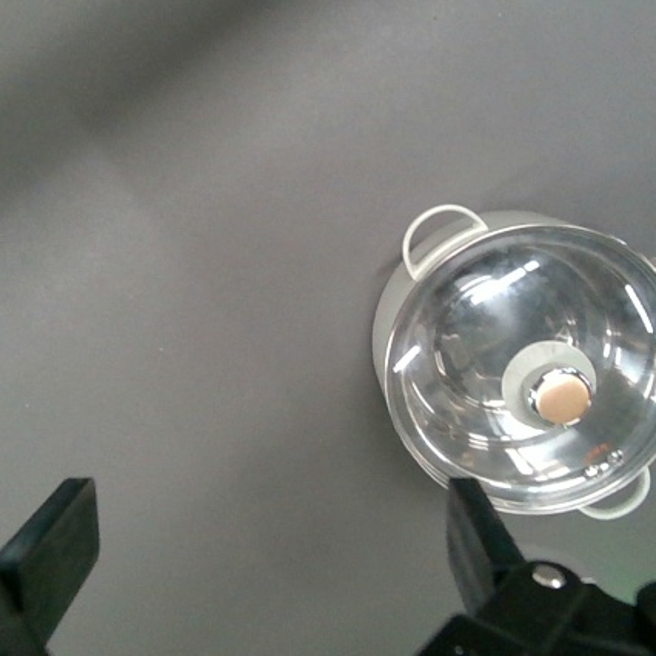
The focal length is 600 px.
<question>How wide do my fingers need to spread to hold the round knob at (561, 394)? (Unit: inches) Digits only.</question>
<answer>1.6</answer>
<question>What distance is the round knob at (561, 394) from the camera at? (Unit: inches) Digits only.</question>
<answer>16.3</answer>
